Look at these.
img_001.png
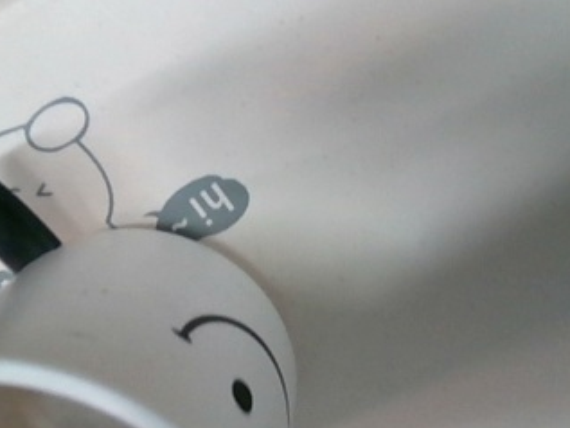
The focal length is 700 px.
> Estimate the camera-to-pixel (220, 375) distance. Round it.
14 cm.
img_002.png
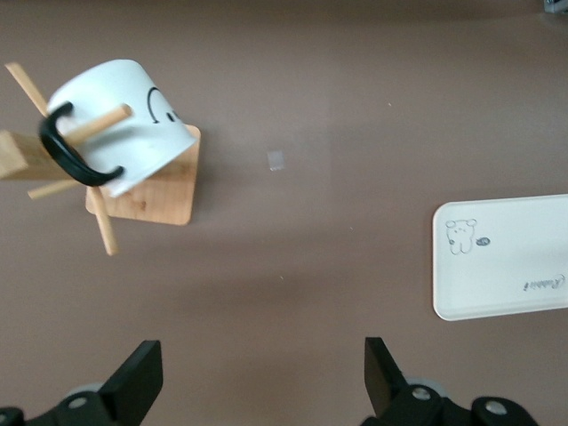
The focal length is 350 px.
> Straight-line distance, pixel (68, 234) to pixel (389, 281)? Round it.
55 cm.
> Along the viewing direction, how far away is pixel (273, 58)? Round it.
56 cm.
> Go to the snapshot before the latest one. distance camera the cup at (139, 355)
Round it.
13 cm.
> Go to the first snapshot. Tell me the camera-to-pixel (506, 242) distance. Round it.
19 cm.
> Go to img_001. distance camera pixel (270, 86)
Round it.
18 cm.
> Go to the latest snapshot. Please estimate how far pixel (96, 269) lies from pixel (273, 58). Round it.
45 cm.
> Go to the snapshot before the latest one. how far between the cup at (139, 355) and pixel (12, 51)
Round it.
10 cm.
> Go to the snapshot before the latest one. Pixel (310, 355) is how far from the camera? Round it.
20 cm.
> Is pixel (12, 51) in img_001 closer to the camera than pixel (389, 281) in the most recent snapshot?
Yep.
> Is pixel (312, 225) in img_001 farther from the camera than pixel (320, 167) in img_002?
Nope.
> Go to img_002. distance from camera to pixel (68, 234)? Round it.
55 cm.
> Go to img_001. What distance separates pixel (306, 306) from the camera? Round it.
20 cm.
